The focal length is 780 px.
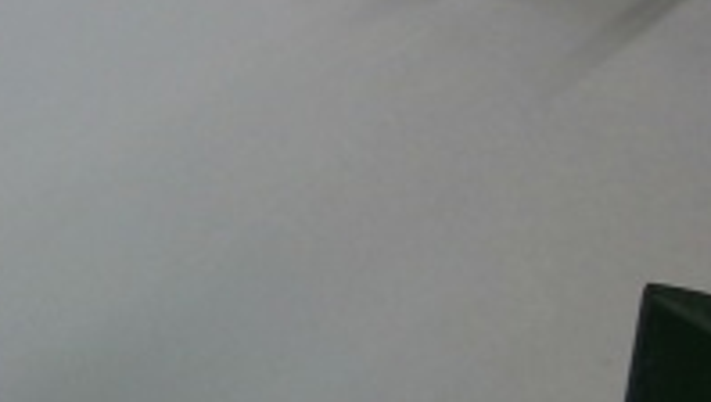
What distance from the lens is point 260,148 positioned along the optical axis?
26.8cm

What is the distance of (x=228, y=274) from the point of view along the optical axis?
0.228m

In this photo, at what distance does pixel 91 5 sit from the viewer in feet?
1.084

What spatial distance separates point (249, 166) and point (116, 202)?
46 mm

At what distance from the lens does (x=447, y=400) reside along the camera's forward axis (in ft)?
0.661

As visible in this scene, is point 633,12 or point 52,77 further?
point 633,12

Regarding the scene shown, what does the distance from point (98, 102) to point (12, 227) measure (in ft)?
0.217

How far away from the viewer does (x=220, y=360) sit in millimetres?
206

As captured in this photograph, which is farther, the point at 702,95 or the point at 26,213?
the point at 702,95

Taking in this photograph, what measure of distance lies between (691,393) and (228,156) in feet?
0.641

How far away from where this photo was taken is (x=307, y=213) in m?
0.247

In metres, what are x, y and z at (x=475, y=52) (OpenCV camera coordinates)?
(0.044, -0.056, 0.312)

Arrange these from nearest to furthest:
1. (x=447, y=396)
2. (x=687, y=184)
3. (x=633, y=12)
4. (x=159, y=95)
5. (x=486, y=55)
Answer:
(x=447, y=396)
(x=687, y=184)
(x=159, y=95)
(x=486, y=55)
(x=633, y=12)

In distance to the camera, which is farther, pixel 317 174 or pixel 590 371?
pixel 317 174

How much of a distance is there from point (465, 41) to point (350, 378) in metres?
0.160

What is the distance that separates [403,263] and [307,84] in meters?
0.092

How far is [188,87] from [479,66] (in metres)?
0.109

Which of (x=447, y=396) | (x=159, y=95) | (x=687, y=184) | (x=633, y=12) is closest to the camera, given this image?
(x=447, y=396)

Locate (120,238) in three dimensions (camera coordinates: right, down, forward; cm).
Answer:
(-7.4, 1.2, 23.6)

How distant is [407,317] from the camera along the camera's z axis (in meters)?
0.220

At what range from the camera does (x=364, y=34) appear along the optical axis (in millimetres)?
318

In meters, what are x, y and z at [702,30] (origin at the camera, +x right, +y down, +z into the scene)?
(0.130, -0.064, 0.325)

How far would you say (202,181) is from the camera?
0.256m
